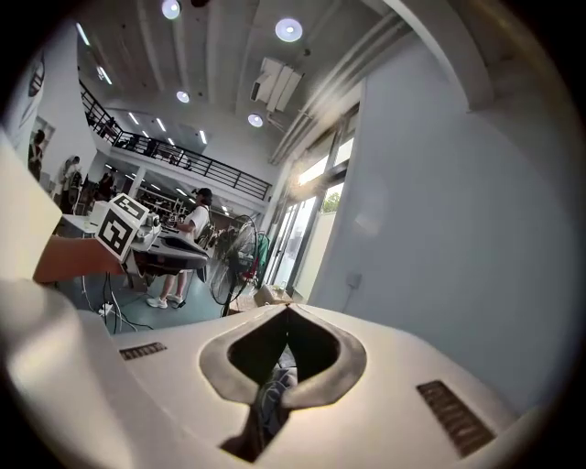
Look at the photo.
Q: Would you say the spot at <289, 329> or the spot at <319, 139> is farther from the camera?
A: the spot at <319, 139>
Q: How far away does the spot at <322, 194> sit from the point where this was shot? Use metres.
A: 2.27 m
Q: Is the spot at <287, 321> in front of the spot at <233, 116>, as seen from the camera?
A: yes
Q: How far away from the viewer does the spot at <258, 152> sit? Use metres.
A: 4.92 m
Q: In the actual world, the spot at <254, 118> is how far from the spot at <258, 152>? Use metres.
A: 1.39 m
